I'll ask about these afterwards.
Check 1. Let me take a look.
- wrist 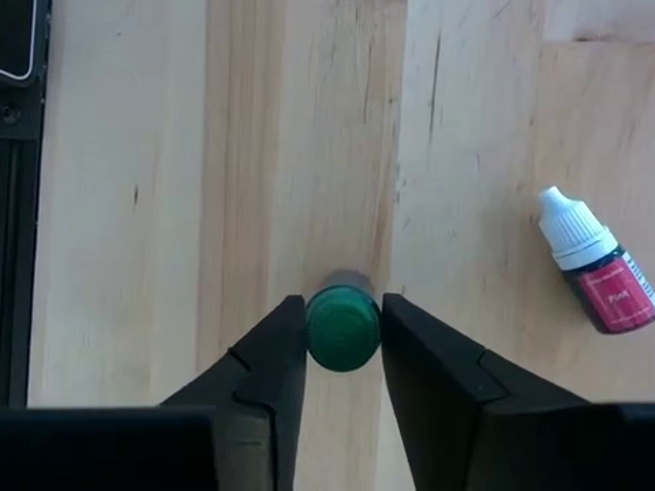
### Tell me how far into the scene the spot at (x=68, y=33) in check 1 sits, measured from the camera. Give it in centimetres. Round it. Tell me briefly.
Approximately 16 cm.

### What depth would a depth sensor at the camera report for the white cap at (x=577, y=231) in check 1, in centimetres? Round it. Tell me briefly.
That's 13 cm.

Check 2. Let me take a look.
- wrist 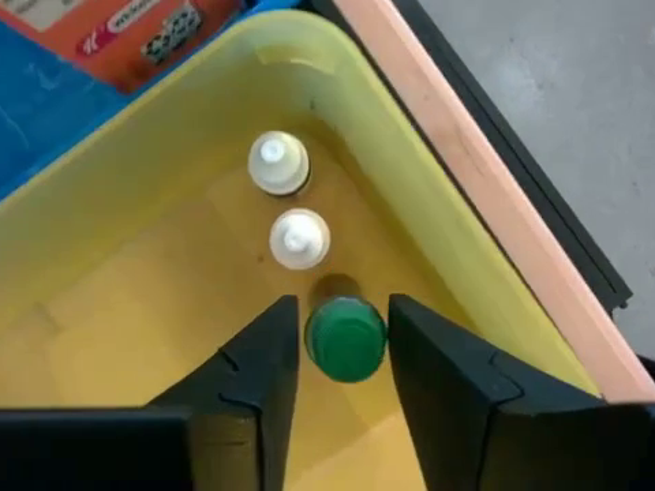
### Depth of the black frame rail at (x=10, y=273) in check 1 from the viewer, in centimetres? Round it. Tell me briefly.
That's 17 cm.

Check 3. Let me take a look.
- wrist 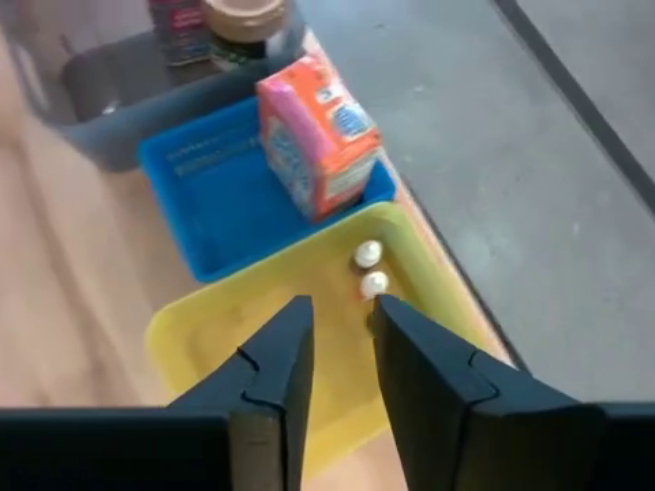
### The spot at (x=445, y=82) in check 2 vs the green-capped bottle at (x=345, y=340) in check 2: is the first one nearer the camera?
No

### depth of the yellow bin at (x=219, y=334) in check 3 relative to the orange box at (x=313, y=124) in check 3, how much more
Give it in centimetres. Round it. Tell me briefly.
Roughly 8 cm farther from the camera.

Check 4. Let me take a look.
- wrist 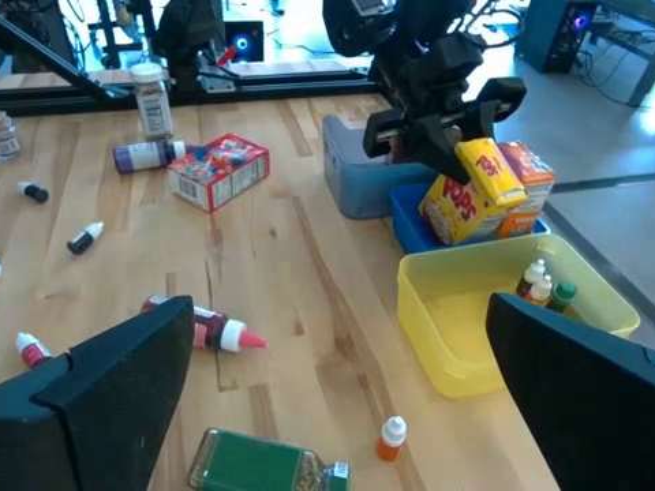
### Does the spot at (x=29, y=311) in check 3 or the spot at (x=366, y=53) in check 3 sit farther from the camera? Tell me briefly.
The spot at (x=366, y=53) in check 3.

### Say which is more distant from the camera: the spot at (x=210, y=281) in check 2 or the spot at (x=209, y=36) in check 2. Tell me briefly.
The spot at (x=210, y=281) in check 2 is deeper.

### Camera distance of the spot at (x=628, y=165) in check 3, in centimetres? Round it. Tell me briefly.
Roughly 139 cm from the viewpoint.

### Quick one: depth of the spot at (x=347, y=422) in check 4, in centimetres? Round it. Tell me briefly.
Around 37 cm.

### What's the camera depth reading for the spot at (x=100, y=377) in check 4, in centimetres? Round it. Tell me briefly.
Somewhere near 7 cm.

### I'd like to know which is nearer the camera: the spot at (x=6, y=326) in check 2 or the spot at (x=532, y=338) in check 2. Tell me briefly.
That would be the spot at (x=532, y=338) in check 2.

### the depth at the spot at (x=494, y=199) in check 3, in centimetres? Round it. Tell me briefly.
131 cm, roughly.

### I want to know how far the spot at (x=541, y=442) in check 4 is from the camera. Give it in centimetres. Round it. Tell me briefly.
Close to 9 cm.

